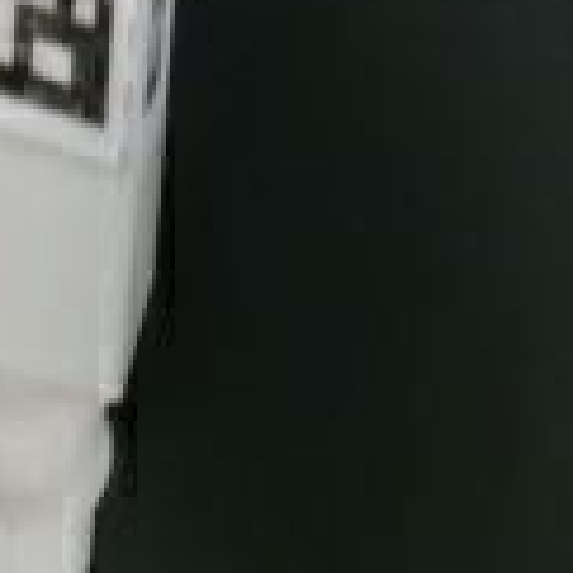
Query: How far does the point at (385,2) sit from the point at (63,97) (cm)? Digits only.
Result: 6
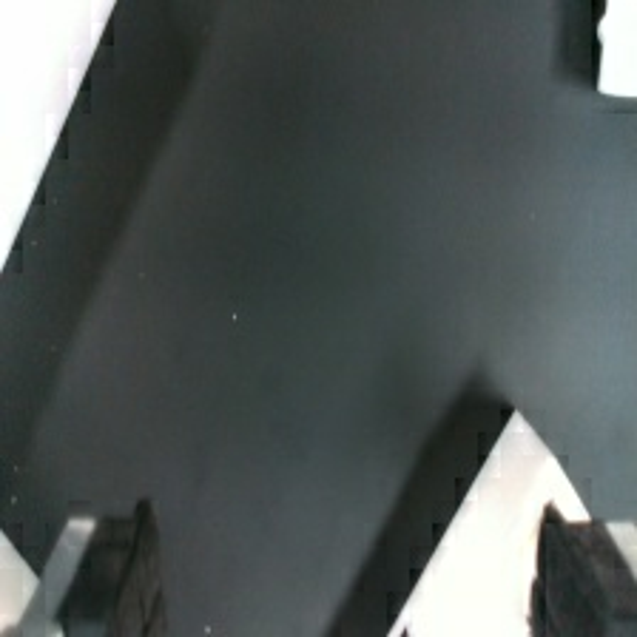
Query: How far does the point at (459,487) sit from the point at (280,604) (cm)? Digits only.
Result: 9
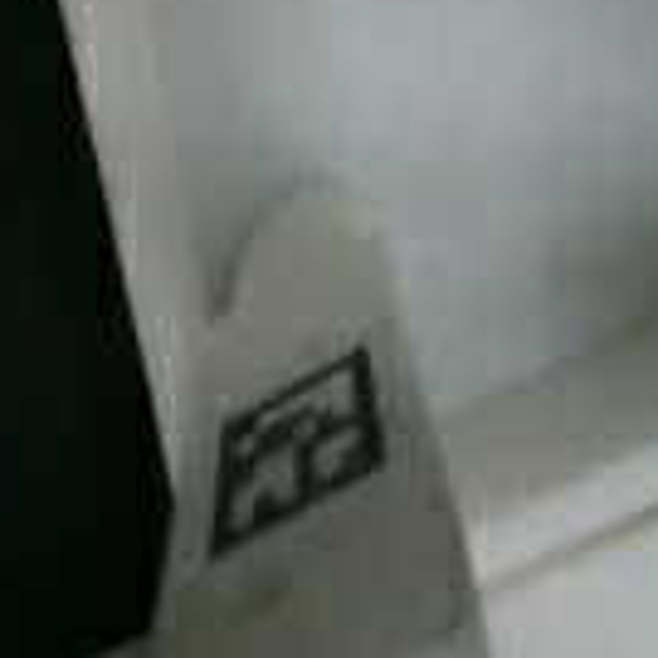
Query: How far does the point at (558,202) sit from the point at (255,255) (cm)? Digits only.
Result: 6
